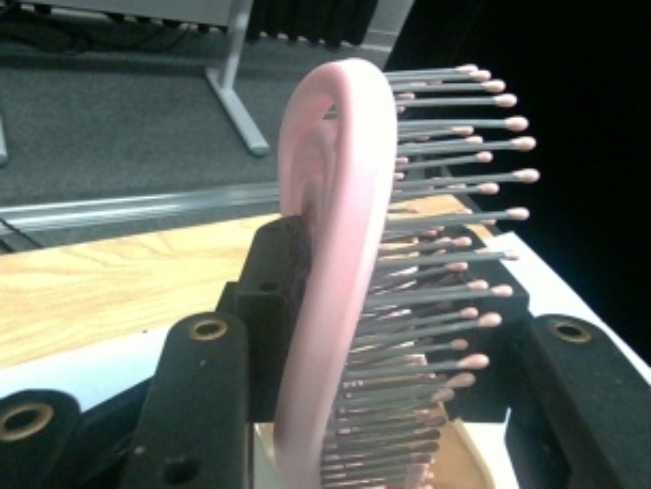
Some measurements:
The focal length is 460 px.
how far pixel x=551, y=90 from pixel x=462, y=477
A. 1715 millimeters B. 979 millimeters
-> B
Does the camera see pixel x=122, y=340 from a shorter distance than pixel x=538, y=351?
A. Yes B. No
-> B
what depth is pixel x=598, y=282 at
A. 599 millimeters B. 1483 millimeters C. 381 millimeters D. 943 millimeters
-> D
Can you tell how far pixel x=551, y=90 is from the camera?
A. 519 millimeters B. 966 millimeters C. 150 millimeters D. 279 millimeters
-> B
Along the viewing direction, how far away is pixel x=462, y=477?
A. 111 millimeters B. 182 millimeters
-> B
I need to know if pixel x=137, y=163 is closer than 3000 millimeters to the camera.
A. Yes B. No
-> A
